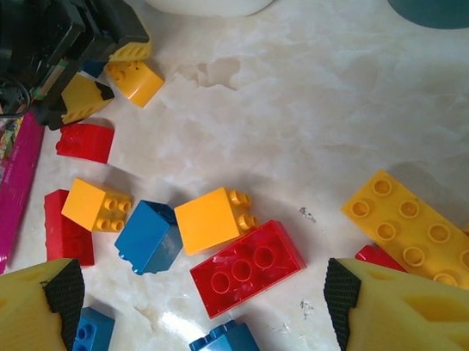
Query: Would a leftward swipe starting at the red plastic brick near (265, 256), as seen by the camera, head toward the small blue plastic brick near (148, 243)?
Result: Yes.
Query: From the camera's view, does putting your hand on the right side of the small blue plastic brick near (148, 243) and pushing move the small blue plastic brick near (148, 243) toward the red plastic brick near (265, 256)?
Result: No.
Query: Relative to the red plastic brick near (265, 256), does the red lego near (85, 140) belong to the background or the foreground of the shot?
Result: The background.
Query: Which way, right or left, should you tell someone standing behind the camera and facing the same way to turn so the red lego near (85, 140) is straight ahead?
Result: Left.
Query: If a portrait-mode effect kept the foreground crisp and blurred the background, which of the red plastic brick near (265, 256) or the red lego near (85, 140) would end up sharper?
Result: The red plastic brick.
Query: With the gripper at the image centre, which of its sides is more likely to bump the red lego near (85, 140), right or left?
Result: Left.
